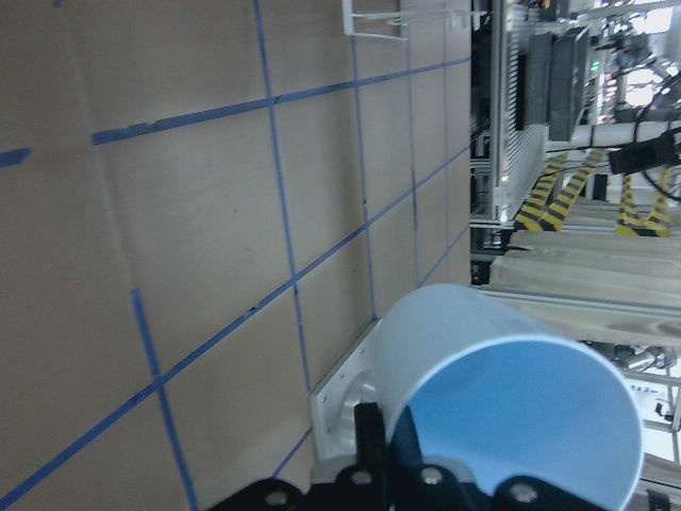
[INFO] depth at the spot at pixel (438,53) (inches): 45.1
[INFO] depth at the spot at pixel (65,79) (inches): 15.1
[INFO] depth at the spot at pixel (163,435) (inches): 19.8
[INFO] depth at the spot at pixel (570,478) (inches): 6.5
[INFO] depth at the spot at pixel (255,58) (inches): 22.9
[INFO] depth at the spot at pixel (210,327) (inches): 21.7
